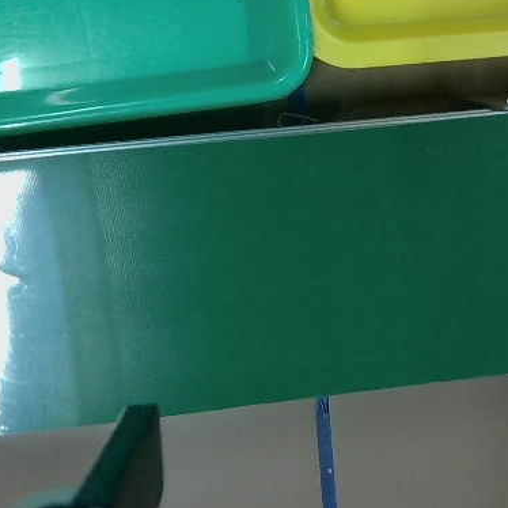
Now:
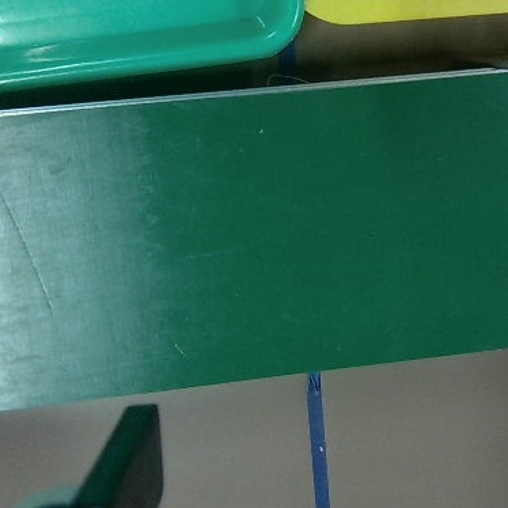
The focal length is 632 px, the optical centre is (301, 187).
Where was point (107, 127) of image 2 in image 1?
[130, 166]
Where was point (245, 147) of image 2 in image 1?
[258, 184]
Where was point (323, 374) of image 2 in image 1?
[332, 398]
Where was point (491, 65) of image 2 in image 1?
[488, 106]
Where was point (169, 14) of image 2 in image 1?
[186, 58]
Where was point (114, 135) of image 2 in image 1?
[137, 173]
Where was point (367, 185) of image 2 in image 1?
[372, 219]
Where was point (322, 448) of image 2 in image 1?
[330, 470]
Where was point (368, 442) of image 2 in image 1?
[375, 464]
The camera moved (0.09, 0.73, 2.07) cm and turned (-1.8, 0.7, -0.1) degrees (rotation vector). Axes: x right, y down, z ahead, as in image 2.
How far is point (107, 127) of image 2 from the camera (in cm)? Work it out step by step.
Same point in image 1: (130, 166)
Lens distortion: small
Without the rotation = (130, 166) rotated by (1.8, -0.7, 0.1) degrees = (121, 146)
Disparity in y = 146 - 127 = 19 px
Pixels from centre = 146 - 187 = -41 px
Depth = (focal length * move down - pixels from centre * move ahead) / disparity = (632 * 0.73 - (-41) * 2.07) / 19 = (461.36 - (-84.87)) / 19 = 546.23 / 19 = 28.7 cm
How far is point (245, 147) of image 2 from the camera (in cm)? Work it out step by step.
Same point in image 1: (258, 184)
Lens distortion: small
Without the rotation = (258, 184) rotated by (1.8, -0.7, 0.1) degrees = (250, 164)
Disparity in y = 164 - 147 = 17 px
Pixels from centre = 164 - 187 = -23 px
Depth = (focal length * move down - pixels from centre * move ahead) / disparity = (632 * 0.73 - (-23) * 2.07) / 17 = (461.36 - (-47.61)) / 17 = 508.97 / 17 = 29.9 cm
